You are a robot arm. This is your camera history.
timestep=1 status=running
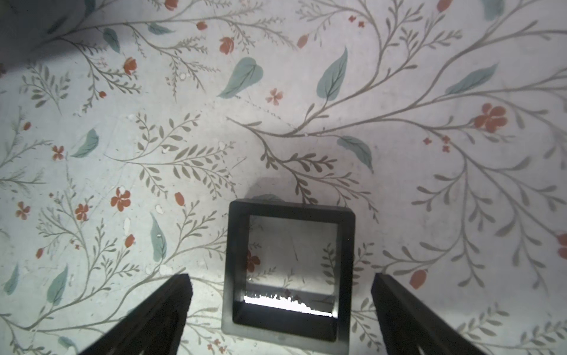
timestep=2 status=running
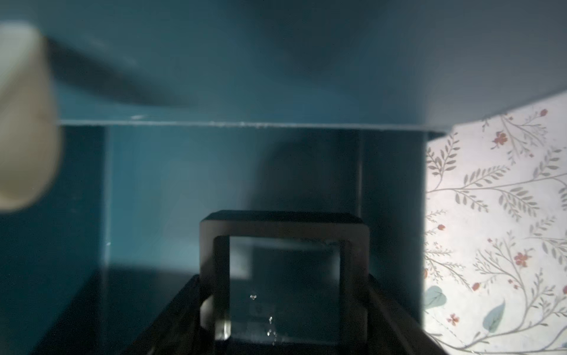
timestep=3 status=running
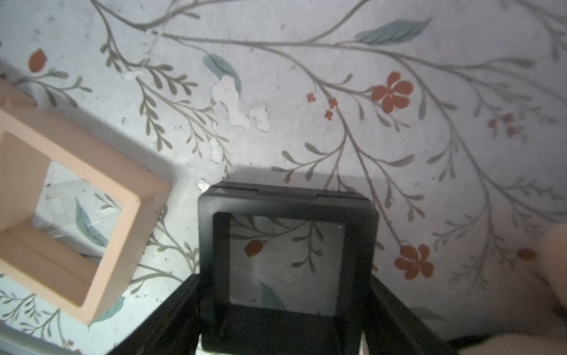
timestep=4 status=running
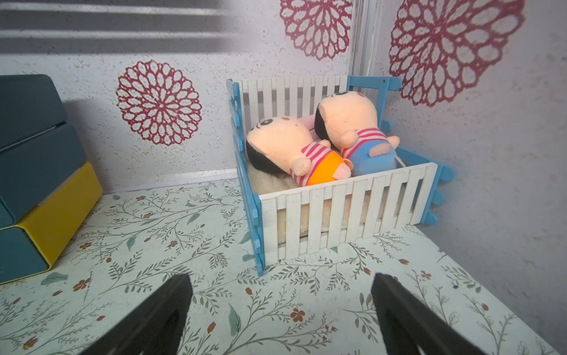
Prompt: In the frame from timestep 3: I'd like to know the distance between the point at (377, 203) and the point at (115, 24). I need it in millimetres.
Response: 143

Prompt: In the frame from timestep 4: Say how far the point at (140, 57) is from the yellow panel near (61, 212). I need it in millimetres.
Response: 303

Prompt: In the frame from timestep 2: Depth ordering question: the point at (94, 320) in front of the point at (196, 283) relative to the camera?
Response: Nope

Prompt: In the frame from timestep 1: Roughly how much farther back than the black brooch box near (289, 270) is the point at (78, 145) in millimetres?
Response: 28

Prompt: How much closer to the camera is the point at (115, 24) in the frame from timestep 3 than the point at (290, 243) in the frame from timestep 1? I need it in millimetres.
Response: 39

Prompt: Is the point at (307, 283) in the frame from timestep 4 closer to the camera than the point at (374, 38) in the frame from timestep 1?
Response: Nope

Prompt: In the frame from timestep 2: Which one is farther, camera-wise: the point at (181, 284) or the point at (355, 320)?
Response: point at (181, 284)

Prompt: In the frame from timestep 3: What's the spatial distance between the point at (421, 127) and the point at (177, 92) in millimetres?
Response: 112

